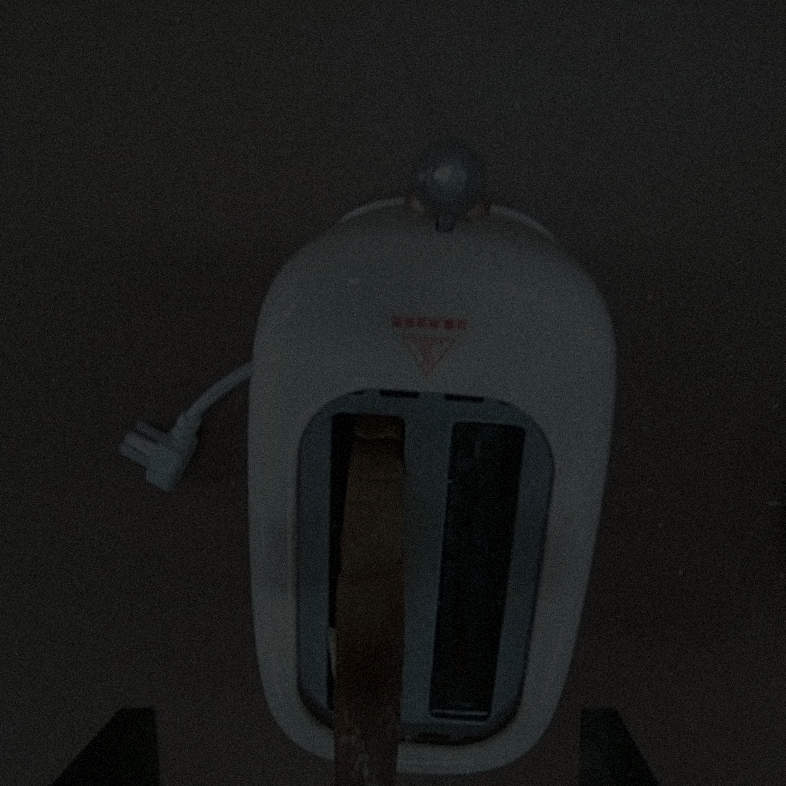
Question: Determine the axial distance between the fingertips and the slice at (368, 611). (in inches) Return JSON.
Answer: {"estimate_in": 1.3}

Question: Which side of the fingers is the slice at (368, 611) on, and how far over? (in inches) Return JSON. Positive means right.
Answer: {"right_in": -0.1}

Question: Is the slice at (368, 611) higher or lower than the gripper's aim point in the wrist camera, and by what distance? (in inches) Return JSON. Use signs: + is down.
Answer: {"down_in": -0.6}

